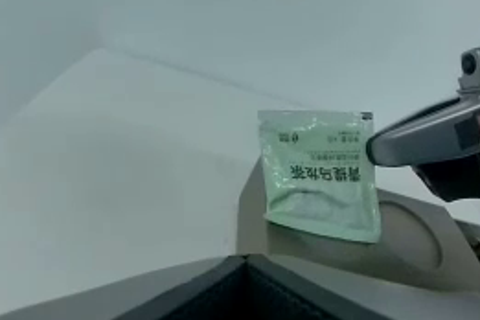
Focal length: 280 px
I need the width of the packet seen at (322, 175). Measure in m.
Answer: 0.08 metres
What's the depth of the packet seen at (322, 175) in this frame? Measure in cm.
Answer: 19 centimetres
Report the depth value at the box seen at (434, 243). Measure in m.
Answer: 0.23 metres
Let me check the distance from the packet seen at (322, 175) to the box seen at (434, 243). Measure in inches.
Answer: 6 inches
